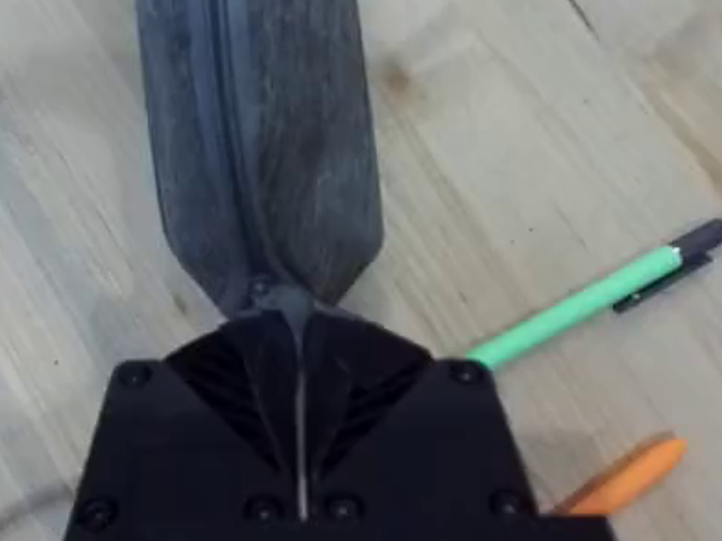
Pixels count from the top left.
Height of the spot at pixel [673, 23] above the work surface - 0.0 inches
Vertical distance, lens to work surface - 10.5 inches
